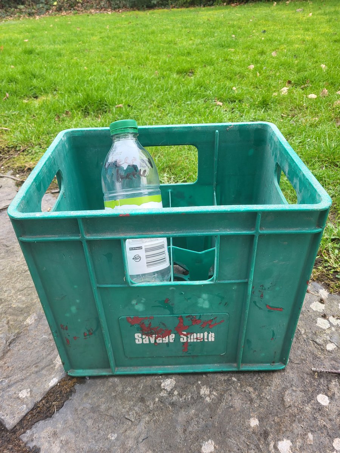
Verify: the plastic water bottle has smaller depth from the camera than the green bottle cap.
no

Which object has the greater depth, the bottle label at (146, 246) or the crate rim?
bottle label

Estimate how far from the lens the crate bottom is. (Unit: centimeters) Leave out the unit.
71.0

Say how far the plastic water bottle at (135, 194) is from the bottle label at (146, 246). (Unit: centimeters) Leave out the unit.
18.4

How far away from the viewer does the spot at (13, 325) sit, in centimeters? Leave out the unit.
82.3

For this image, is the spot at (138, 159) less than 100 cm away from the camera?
yes

